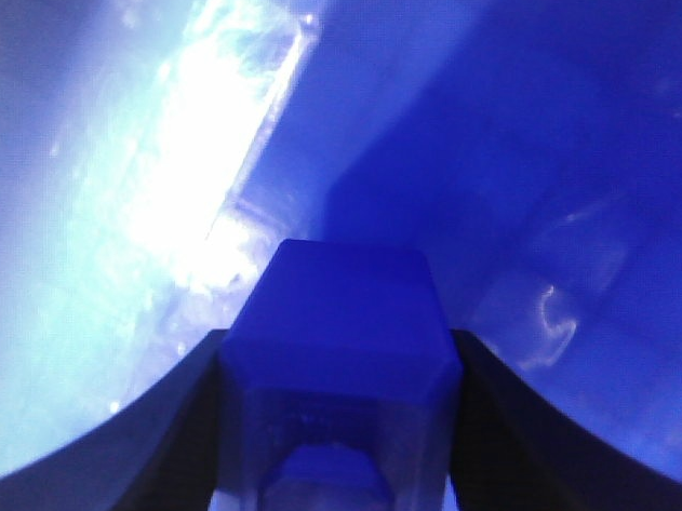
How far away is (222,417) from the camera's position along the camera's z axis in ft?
0.34

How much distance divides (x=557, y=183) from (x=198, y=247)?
0.11m

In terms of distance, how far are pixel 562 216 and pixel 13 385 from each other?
175mm

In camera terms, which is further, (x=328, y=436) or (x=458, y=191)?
(x=458, y=191)

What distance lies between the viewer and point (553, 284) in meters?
0.15

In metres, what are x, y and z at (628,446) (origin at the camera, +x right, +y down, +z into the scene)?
(0.078, 0.052, 0.148)

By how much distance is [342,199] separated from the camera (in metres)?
0.14

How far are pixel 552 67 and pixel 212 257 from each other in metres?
0.11

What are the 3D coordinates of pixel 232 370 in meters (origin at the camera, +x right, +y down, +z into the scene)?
(-0.019, 0.020, 0.092)

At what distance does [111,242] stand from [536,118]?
13.1 centimetres

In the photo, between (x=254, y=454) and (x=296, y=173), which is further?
(x=296, y=173)

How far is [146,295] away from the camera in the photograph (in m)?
0.17

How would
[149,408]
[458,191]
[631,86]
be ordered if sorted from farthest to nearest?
[458,191] > [631,86] > [149,408]

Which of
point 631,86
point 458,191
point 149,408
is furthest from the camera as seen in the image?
point 458,191

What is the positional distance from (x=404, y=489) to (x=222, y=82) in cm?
11.0

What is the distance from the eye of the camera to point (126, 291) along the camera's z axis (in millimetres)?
171

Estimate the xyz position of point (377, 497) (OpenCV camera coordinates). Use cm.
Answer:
(0.6, 3.7, 8.4)

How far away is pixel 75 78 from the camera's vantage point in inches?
6.13

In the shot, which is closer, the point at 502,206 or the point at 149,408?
the point at 149,408

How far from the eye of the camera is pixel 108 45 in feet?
0.48

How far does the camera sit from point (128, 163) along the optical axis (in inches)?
6.44

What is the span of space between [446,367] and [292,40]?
8.9 cm

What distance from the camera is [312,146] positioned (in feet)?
0.49
